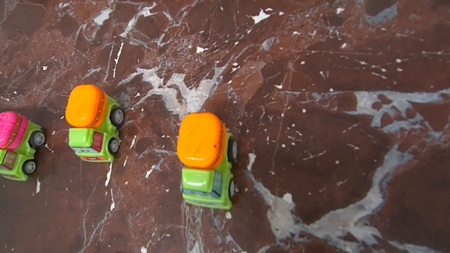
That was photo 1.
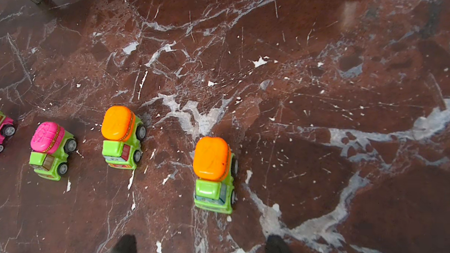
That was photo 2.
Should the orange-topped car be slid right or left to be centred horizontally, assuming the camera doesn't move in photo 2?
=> right
